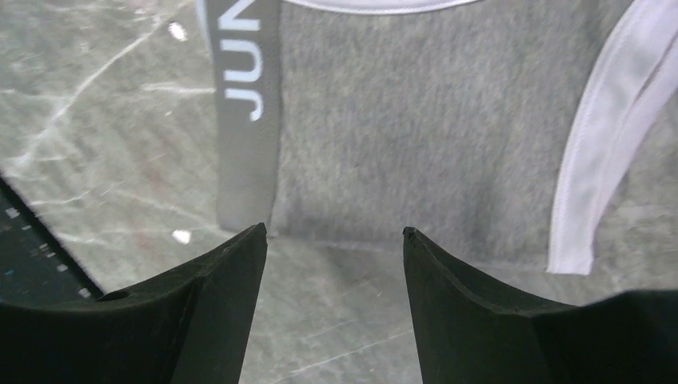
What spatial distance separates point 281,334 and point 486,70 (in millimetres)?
188

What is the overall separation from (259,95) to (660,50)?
0.560ft

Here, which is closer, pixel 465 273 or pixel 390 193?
pixel 465 273

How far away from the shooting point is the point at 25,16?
0.510ft

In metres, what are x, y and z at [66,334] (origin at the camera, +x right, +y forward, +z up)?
(-0.038, 0.047, -0.020)

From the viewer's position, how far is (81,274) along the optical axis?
0.213 metres

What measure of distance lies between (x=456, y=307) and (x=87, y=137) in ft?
0.633

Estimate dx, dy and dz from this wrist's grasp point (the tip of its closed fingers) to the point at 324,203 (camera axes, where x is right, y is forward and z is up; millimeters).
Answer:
(-5, 31, 12)

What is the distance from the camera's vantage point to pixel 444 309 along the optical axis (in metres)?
0.086

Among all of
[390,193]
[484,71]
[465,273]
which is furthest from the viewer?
[390,193]

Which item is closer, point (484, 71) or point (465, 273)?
point (465, 273)

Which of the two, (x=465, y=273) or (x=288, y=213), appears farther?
(x=288, y=213)

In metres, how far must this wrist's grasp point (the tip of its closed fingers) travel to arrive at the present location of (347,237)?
0.039

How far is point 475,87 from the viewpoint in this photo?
0.152m

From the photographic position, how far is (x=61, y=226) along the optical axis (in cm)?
19.9

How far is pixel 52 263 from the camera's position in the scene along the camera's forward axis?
8.25 inches

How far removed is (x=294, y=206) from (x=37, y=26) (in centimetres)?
14.3

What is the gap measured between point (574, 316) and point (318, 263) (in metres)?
0.161

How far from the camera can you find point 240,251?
0.382 feet

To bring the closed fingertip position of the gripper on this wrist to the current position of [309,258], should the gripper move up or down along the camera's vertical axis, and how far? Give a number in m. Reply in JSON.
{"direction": "down", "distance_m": 0.020}

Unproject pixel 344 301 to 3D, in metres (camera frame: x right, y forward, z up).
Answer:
(0.000, 0.204, -0.065)

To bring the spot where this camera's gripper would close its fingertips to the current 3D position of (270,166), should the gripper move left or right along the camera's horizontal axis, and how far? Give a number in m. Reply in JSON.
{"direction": "left", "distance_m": 0.032}

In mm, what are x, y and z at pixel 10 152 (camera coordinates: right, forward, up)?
(-178, 183, 20)

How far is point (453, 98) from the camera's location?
154 millimetres

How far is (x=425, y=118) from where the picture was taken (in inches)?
6.25

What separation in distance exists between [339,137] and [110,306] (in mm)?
119

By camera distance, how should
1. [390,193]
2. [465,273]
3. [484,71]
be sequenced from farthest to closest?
[390,193] > [484,71] > [465,273]
